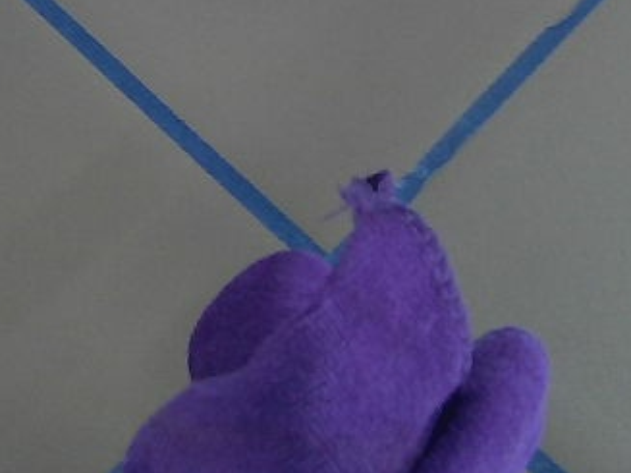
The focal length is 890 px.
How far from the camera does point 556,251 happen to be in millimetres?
389

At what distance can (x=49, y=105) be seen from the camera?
396 millimetres

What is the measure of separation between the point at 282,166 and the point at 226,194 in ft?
0.09

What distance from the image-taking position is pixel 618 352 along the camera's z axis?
37.6cm

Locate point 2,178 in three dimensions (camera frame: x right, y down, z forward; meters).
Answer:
(-0.137, -0.025, 0.383)

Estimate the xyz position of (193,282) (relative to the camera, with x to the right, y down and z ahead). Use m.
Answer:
(-0.051, 0.019, 0.374)

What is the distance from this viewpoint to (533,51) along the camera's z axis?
42.1 cm

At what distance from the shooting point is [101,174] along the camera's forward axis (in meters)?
0.39

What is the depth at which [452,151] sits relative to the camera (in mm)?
401

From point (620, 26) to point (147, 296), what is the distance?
0.26 meters

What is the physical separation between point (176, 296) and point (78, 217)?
0.06 metres

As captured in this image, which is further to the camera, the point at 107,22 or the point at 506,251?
the point at 107,22

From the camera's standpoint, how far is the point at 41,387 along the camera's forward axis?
35.6cm

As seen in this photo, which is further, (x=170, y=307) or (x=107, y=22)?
(x=107, y=22)

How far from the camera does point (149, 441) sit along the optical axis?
0.18 m

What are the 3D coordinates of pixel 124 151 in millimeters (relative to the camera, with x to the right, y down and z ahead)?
(-85, -38, 391)

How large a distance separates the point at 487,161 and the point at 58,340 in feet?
0.66

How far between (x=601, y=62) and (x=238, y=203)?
182mm

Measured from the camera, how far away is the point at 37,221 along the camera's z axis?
0.38 m

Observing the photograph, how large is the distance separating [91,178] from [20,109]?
0.162ft
